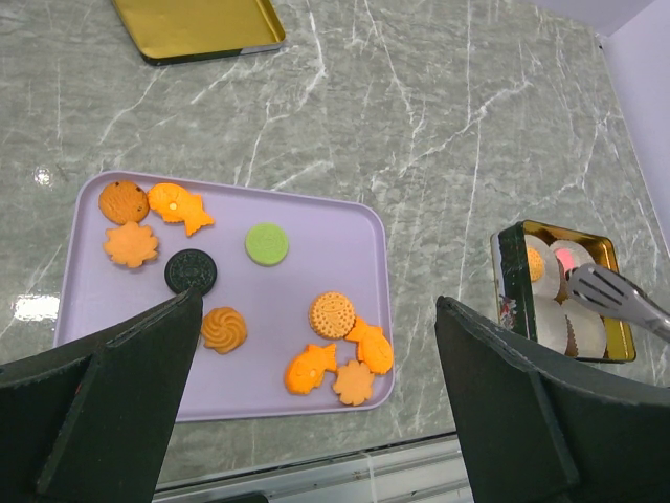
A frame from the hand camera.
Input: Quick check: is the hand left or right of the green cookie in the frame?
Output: right
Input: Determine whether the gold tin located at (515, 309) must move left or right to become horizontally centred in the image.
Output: left
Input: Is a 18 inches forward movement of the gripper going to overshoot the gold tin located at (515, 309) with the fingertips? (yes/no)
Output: yes
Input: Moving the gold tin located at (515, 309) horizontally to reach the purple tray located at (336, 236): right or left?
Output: left
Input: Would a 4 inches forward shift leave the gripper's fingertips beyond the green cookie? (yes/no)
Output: no
